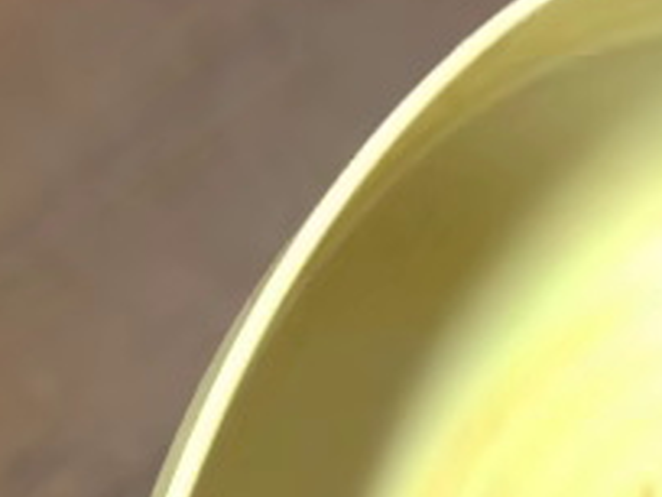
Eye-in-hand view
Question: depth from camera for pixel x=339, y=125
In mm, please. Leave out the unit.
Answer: 348

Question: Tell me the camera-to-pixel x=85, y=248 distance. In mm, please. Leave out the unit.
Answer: 357

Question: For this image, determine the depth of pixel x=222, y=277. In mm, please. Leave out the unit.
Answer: 337

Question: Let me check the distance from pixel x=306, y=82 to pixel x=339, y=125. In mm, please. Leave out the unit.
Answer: 21

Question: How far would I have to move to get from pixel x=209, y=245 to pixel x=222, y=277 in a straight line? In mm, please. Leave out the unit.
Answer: 13

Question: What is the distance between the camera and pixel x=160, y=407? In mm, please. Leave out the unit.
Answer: 324

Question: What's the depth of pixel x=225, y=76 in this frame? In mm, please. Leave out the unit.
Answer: 369

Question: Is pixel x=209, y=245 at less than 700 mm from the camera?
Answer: yes

